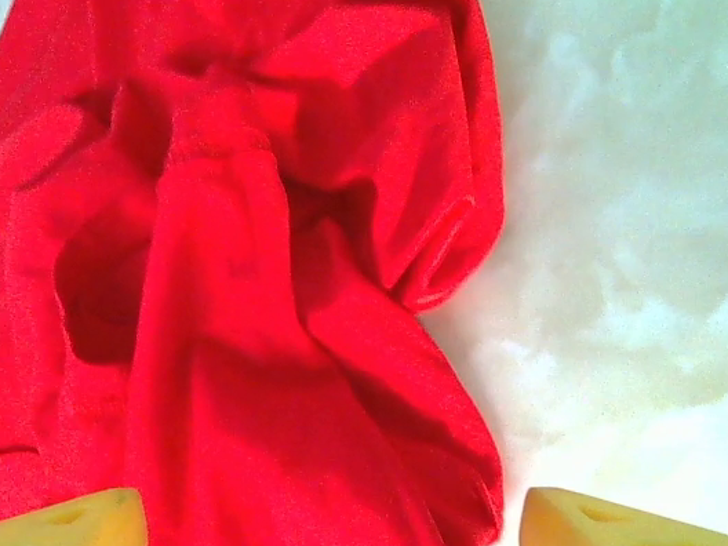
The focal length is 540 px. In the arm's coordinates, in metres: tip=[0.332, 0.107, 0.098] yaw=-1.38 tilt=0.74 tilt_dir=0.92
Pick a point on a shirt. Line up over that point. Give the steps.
Shirt: pixel (342, 484)
Spot straight below the gripper: (460, 450)
Error right in the image ≈ -0.025 m
Error up in the image ≈ -0.007 m
Image right, in the arm's axes = (cos(yaw), sin(yaw)) = (cos(-1.38), sin(-1.38)) = (0.190, -0.982)
Image up, in the arm's axes = (-sin(yaw), cos(yaw)) = (0.982, 0.190)
Move = error right × image right + error up × image up = -0.025 × (0.190, -0.982) + (-0.007) × (0.982, 0.190) = (-0.012, 0.023) m
New position = tip + move = (0.332, 0.107) + (-0.012, 0.023) = (0.320, 0.130) m
Length of the move = √((-0.012)² + 0.023²) = 0.026 m
Lined up to begin with (within 0.02 m)? 0.026 ≥ 0.02, so no
